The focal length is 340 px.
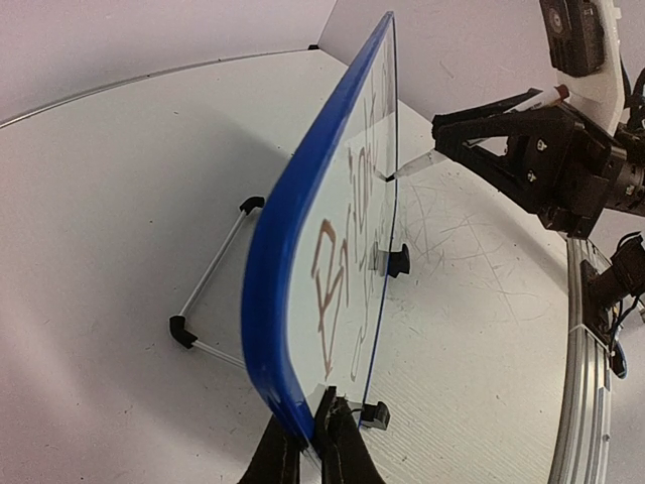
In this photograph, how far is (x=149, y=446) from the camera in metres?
0.171

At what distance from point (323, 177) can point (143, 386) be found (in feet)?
0.673

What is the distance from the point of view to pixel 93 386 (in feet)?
0.586

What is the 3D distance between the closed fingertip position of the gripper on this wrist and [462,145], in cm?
16.3

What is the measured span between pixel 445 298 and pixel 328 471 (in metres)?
0.326

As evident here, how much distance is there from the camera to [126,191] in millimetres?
286

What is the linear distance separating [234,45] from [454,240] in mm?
500

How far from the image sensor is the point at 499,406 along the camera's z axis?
0.285 meters

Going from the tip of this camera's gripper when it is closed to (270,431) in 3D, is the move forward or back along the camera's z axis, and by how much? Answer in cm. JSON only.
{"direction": "back", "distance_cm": 2.1}

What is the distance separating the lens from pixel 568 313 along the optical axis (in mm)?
444

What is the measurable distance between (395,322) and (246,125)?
29.6 centimetres

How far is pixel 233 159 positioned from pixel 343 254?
0.302 m

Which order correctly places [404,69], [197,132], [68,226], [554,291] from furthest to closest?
[404,69] > [554,291] > [197,132] > [68,226]

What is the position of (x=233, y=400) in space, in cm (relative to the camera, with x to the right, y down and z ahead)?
(-5.5, 11.3, 21.3)

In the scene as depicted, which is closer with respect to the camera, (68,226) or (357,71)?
(357,71)

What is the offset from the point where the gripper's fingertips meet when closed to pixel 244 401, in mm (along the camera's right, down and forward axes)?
(-48, 63, 122)

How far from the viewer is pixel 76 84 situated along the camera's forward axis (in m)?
0.351

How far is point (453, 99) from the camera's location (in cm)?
65.2

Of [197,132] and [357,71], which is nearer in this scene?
[357,71]

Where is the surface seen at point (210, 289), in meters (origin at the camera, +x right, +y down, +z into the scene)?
(-0.082, 0.043, 0.260)

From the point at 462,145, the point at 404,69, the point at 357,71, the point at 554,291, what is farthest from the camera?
the point at 404,69

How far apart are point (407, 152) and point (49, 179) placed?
497mm

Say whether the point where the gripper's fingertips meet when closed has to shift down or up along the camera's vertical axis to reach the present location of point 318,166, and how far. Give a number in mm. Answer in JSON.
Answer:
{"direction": "up", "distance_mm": 65}

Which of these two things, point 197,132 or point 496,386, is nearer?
point 496,386

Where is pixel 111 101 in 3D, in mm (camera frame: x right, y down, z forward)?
(-253, -167, 355)

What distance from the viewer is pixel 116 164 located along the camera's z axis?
0.982 ft

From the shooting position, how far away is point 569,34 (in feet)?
0.423
